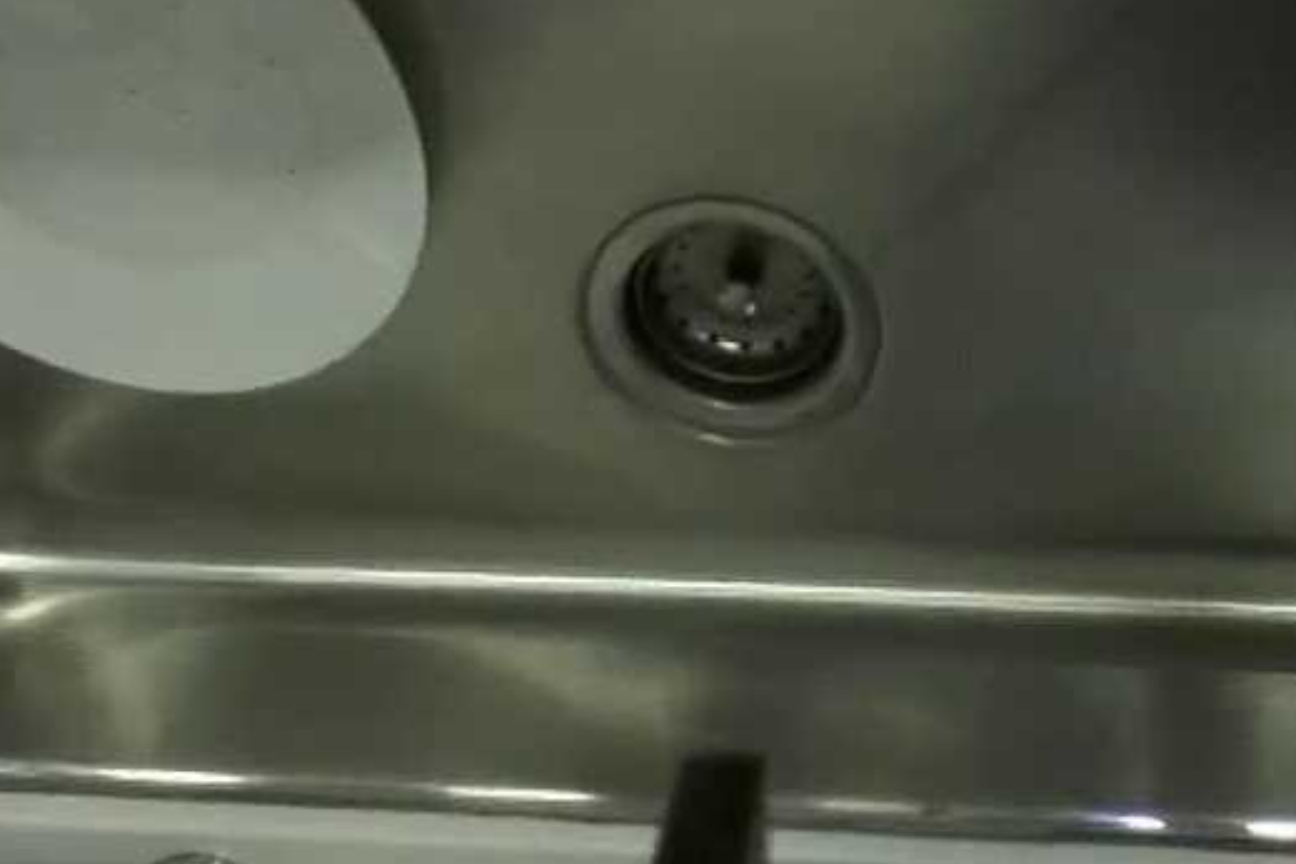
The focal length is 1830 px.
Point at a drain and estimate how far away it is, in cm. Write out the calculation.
Pixel: (732, 338)
Endpoints: (585, 319), (872, 319)
Size in pixels = 872 − 585 = 287 px
Actual size ≈ 11.1 cm
Depth = focal length × actual size ÷ size in pixels = 1830 × 11.1 ÷ 287 = 70.8 cm
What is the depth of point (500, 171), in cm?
65.8
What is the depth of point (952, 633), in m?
0.773
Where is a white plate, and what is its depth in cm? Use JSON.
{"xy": [56, 56], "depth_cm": 61.9}
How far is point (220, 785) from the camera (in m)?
0.715
